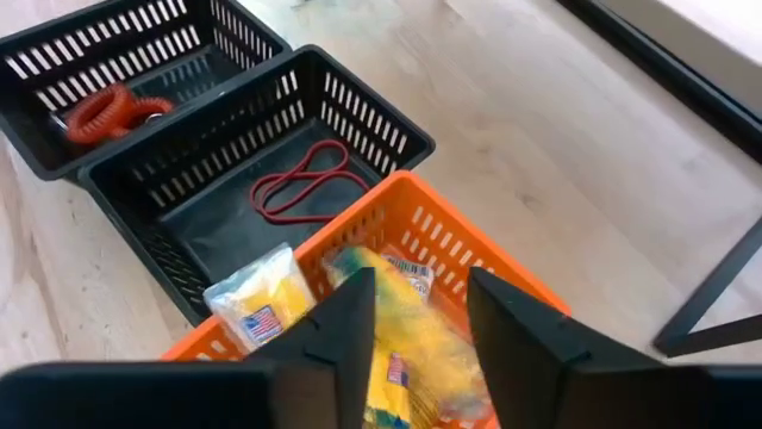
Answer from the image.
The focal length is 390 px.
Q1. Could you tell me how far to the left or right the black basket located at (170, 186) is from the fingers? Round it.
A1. Probably 14cm left.

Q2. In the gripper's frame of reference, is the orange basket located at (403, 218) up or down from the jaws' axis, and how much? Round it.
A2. The gripper should go 2cm down.

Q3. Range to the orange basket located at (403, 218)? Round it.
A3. The depth is 22cm.

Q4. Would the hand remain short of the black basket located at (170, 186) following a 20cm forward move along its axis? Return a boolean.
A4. False

